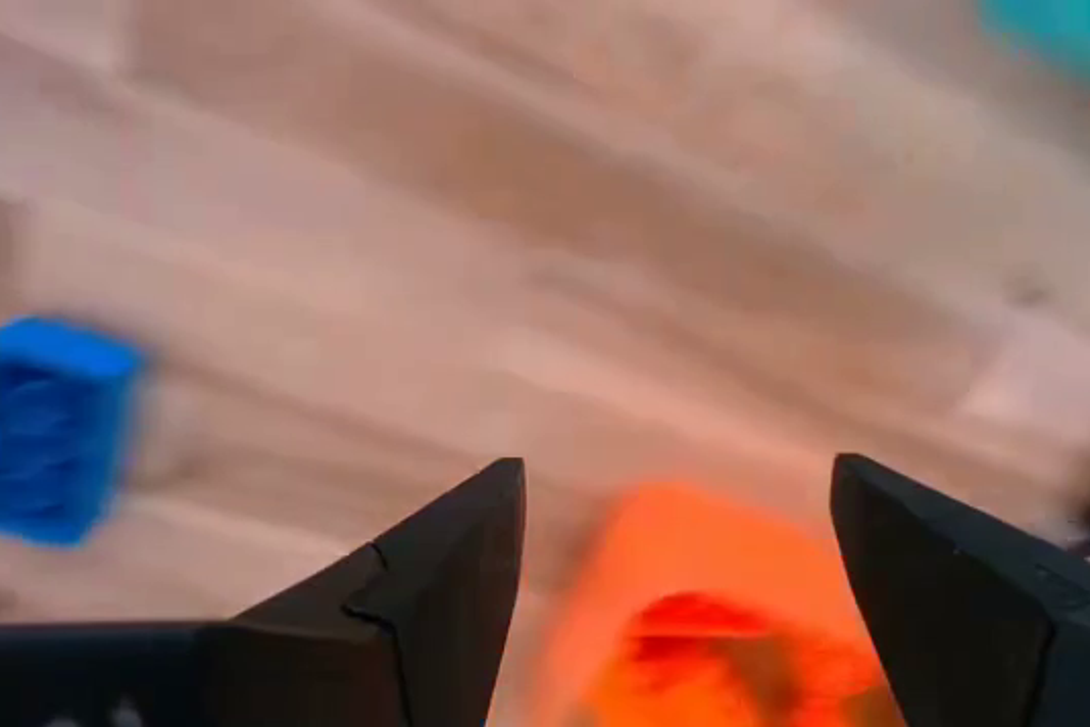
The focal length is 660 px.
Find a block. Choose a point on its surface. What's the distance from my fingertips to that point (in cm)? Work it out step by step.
Where the fingertips would meet: pixel (687, 482), depth ≈ 10.9 cm
Block: pixel (60, 370), depth ≈ 18.6 cm
Ahead = object depth - fingertip depth = 18.6 - 10.9 = 7.7 cm
Right of the fingertips ≈ -17.0 cm
Down from the fingertips ≈ -1.8 cm
Straight-line distance = √(ahead² + right² + down²) = √(7.7² + (-17.0)² + (-1.8)²) = 18.7 cm
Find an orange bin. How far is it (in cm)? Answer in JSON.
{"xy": [707, 644], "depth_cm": 22.7}
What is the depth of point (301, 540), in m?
0.24
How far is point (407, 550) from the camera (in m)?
0.07
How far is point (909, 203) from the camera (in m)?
0.21
